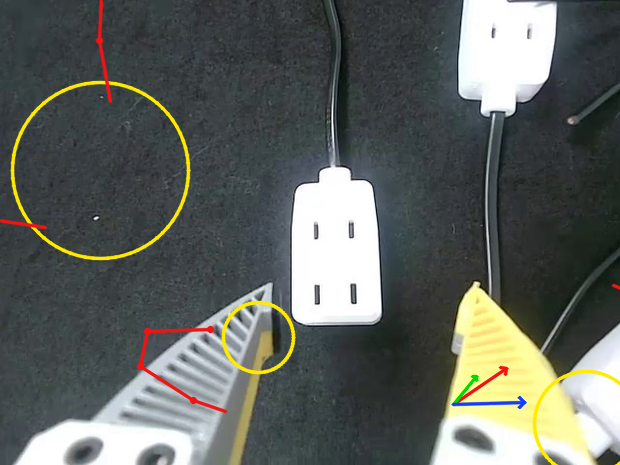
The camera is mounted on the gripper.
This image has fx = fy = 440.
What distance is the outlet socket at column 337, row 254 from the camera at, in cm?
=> 14.4 centimetres
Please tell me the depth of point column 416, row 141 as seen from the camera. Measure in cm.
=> 16.8 centimetres
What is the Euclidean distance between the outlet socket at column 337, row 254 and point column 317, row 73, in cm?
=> 7.9 centimetres
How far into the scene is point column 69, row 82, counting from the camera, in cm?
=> 19.3 centimetres
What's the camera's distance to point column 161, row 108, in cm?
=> 18.4 centimetres
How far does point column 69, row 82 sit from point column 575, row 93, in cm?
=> 20.5 centimetres
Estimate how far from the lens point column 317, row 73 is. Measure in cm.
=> 17.8 centimetres
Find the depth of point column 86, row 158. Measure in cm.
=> 18.4 centimetres
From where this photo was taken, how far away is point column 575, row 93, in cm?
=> 16.4 centimetres
